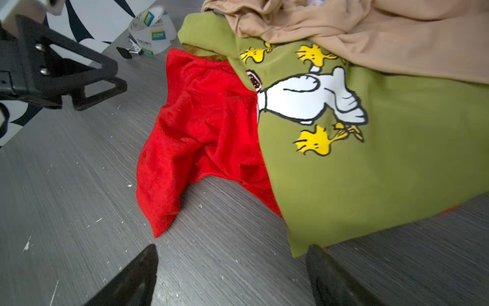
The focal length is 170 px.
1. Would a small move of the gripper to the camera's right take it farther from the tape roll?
yes
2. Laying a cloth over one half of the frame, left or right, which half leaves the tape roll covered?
left
